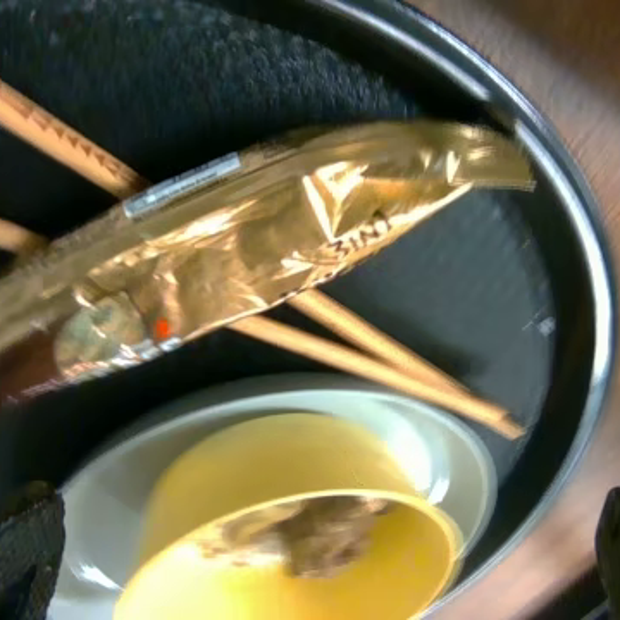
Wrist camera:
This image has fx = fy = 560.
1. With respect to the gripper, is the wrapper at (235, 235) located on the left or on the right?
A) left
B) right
A
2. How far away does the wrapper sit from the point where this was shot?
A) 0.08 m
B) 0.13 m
B
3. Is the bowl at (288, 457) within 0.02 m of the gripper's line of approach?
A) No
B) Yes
A
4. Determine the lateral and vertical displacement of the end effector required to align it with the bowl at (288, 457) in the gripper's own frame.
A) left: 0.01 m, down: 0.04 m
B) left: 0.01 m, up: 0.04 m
A
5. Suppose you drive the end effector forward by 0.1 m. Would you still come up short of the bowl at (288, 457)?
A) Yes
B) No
B
